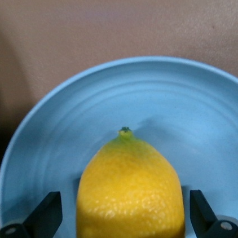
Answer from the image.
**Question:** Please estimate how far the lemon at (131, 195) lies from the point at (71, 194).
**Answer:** 6.7 cm

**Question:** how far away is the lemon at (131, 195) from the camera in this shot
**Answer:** 10.1 cm

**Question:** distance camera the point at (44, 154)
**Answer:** 14.4 cm

